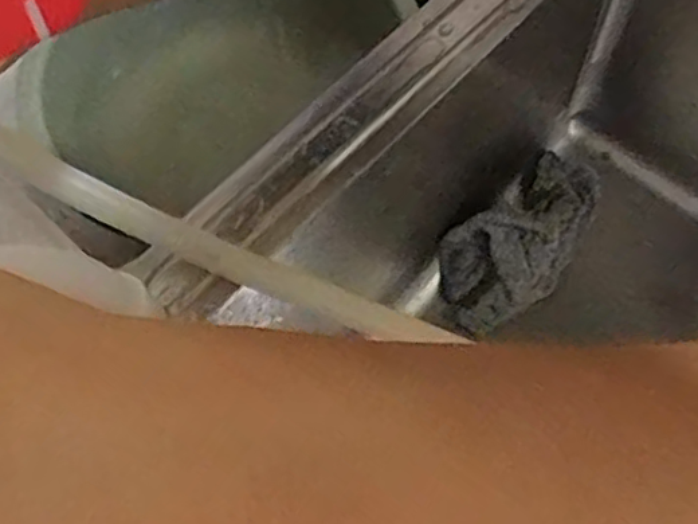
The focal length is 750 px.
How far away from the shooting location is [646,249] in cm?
64.8

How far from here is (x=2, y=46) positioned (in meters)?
0.121

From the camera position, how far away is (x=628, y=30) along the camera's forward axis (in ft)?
1.859

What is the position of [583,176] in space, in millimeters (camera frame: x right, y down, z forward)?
(200, -73, 636)

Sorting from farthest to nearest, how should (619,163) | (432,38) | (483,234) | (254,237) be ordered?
(619,163), (483,234), (432,38), (254,237)

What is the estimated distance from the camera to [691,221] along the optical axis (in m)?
0.650

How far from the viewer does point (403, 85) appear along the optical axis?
0.420 metres

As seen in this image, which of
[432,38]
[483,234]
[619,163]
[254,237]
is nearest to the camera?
[254,237]

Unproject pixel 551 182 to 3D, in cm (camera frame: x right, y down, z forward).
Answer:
(17.3, -6.9, 64.1)

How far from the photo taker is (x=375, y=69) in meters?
0.425

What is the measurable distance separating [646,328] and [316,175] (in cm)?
36.5

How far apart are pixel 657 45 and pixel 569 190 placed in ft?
0.435

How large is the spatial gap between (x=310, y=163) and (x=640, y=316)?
1.196ft

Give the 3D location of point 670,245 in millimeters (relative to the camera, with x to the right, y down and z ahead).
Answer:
(278, -15, 646)

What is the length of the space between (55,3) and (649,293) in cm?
59.8

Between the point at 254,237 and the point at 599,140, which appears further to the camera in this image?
the point at 599,140

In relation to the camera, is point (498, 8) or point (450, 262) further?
point (450, 262)

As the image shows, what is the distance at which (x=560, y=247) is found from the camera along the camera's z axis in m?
0.602

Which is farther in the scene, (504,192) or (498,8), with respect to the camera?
(504,192)

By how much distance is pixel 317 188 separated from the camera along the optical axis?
0.392 m

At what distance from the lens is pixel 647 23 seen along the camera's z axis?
554 millimetres

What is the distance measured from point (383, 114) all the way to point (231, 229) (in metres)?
0.107

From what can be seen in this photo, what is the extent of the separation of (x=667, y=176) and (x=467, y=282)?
0.656 ft
